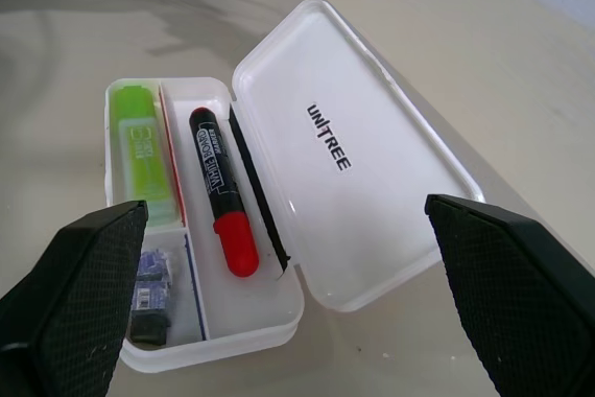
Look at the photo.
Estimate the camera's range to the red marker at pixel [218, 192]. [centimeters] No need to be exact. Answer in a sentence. From where the picture was taken, the red marker at pixel [218, 192] is about 24cm away.
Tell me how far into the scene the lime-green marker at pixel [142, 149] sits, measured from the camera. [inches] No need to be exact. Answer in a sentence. The lime-green marker at pixel [142, 149] is at a depth of 10in.
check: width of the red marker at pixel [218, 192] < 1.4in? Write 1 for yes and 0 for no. 1
